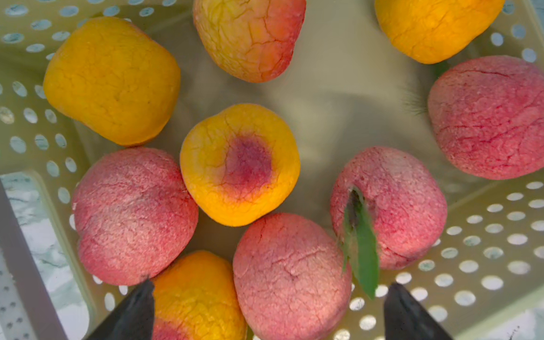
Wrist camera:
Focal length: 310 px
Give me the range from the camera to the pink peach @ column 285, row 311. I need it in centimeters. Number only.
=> 16.9
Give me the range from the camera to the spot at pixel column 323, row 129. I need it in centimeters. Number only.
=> 21.5
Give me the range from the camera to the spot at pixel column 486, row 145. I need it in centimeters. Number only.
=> 17.0
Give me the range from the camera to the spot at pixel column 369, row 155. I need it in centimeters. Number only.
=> 18.5
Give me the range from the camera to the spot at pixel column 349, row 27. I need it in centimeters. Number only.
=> 21.1
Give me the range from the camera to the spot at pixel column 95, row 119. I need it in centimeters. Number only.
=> 16.2
